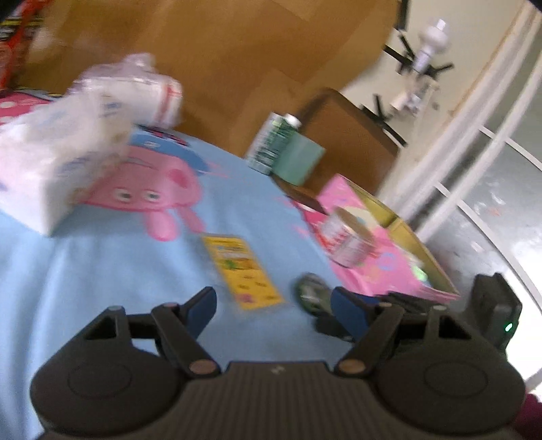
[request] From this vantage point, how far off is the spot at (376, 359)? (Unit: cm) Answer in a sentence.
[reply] Relative to the camera, the spot at (376, 359) sits at a depth of 5.9 centimeters.
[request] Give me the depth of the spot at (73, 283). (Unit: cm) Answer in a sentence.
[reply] Measured from the camera, the spot at (73, 283) is 10.9 centimeters away.
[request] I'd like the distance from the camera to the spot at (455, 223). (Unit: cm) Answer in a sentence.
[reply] In this image, the depth of the spot at (455, 223) is roughly 58.7 centimeters.
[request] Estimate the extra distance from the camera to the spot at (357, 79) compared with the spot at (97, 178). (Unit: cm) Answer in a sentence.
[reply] Relative to the camera, the spot at (357, 79) is deeper than the spot at (97, 178) by 31.5 centimeters.
